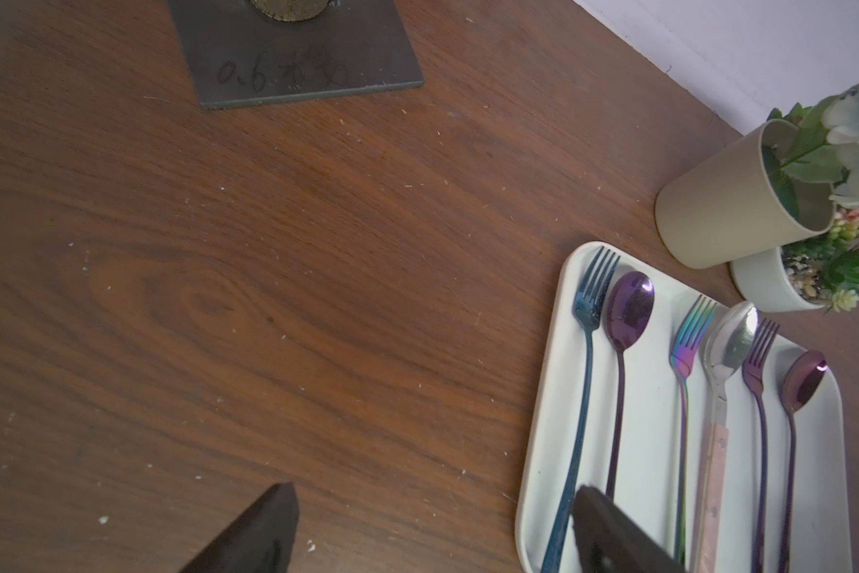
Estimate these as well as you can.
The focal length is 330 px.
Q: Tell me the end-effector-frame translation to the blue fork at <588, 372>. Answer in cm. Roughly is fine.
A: 11 centimetres right; 6 centimetres down; 13 centimetres forward
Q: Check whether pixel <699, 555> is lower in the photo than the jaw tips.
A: yep
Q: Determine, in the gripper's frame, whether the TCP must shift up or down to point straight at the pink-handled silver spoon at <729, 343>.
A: down
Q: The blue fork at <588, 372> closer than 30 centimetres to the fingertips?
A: yep
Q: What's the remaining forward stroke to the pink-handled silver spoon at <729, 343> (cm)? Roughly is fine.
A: 16 centimetres
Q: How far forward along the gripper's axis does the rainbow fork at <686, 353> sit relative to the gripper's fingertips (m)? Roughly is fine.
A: 0.16 metres
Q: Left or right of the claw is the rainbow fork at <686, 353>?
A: right
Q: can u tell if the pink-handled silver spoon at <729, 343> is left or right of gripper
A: right
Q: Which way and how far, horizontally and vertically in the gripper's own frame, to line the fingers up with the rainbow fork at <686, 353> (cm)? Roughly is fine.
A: 22 centimetres right; 7 centimetres down
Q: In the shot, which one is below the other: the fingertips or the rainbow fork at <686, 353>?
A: the fingertips
